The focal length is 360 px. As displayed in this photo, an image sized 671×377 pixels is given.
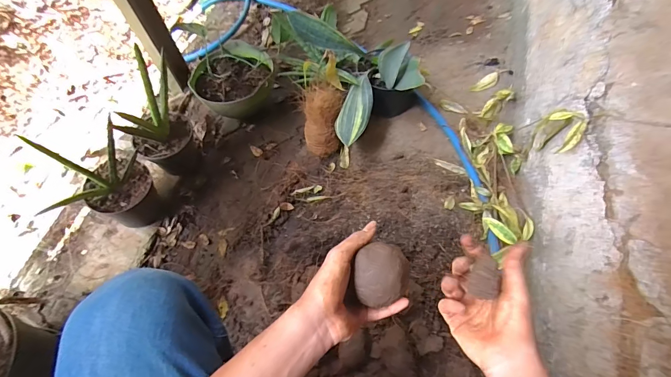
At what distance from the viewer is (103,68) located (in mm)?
1531

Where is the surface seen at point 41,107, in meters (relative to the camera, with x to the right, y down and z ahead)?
(-1.158, -0.318, 1.413)

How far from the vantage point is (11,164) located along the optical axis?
1.283 m

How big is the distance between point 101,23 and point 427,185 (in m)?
1.829

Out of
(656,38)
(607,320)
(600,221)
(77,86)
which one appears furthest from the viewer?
(77,86)

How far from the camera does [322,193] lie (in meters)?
0.751

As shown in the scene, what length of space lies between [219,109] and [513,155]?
65.4 cm

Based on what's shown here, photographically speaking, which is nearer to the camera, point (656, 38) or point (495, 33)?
point (656, 38)

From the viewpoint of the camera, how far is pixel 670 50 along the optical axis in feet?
1.928

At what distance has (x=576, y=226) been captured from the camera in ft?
1.765

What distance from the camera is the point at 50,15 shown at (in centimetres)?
171.1

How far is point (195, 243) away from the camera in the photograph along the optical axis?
0.748 m

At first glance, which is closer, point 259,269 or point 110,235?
point 259,269

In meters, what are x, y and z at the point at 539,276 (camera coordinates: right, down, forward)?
(0.335, 0.145, 0.589)

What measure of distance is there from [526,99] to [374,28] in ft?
1.672

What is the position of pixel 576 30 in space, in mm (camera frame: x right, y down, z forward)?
(470, -308, 699)

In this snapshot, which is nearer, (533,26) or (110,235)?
(110,235)

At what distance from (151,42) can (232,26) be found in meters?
0.329

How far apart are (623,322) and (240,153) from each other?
75.2cm

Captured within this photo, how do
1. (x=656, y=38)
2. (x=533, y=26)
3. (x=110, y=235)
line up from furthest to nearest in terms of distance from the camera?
(x=533, y=26) > (x=110, y=235) > (x=656, y=38)

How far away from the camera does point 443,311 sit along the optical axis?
39.3cm

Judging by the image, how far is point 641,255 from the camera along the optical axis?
0.451 m

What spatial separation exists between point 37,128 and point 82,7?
73.5 cm
